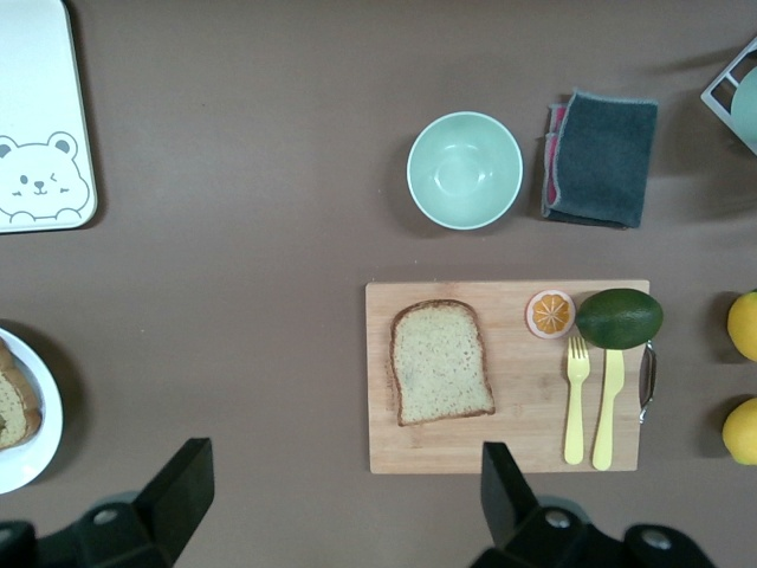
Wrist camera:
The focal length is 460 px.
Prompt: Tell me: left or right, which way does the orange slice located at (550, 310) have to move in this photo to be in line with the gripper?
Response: left

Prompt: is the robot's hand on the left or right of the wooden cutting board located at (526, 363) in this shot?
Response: left

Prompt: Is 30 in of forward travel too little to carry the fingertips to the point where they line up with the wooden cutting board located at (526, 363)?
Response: no

